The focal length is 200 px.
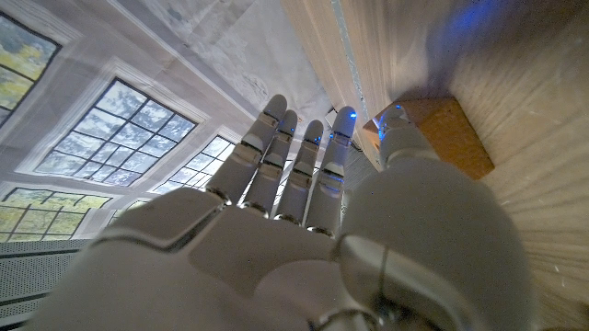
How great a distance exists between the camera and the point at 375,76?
0.21 m

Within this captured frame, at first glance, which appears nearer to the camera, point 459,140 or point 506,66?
point 506,66

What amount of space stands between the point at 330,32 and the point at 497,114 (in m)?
0.20

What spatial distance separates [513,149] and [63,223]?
3.021ft

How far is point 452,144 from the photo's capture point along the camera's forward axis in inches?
5.14

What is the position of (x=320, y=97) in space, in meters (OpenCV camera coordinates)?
(0.079, -0.244, 0.713)

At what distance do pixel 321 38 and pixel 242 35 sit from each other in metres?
0.20

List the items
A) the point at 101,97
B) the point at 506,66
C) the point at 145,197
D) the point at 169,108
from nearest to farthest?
1. the point at 506,66
2. the point at 101,97
3. the point at 169,108
4. the point at 145,197

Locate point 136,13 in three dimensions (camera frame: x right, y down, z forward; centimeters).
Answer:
(-24.6, -22.5, 31.2)

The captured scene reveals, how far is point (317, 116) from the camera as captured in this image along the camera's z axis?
31.32 inches

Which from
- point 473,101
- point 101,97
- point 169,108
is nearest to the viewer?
point 473,101

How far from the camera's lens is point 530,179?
0.11 metres

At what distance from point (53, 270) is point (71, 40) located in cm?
131.4

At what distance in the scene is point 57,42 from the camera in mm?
291

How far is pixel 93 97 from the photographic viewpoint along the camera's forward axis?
0.36m

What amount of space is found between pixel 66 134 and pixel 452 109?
589 mm

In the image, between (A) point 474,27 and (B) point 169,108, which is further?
(B) point 169,108

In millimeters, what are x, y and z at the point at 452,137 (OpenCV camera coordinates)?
(97, -21, 129)

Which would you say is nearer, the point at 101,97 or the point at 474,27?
the point at 474,27

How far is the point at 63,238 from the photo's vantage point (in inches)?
23.95

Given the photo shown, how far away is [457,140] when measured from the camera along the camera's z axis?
0.425 feet

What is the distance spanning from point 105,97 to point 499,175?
547 millimetres

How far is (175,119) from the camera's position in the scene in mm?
465
